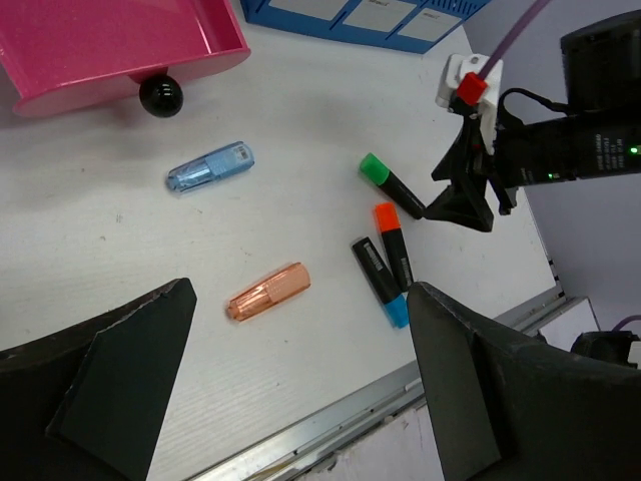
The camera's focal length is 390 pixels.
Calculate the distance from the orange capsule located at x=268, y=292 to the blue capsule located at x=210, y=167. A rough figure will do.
12 centimeters
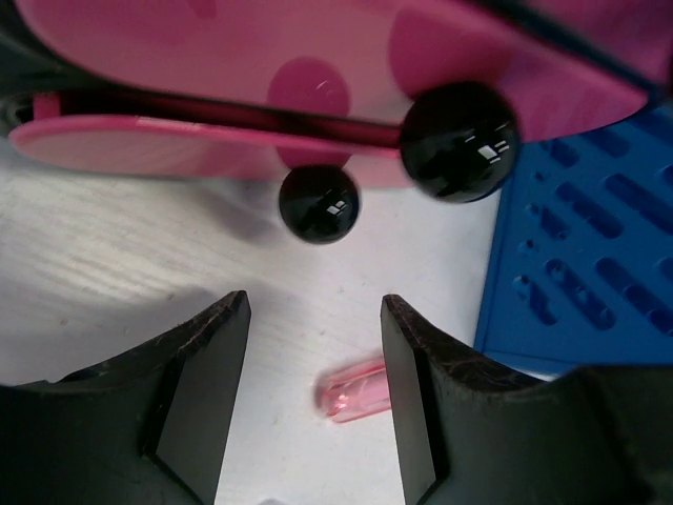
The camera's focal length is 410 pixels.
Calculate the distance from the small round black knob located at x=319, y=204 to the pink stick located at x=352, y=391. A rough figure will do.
10 centimeters
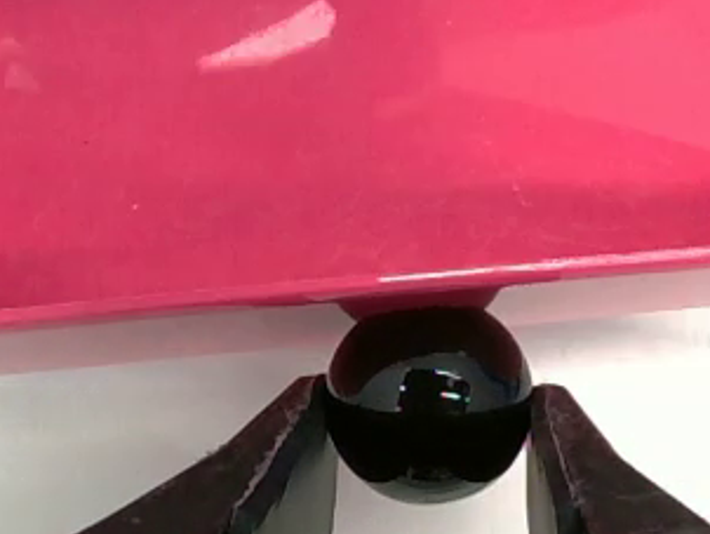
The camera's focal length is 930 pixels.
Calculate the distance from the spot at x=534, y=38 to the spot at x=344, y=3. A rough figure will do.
3 centimeters
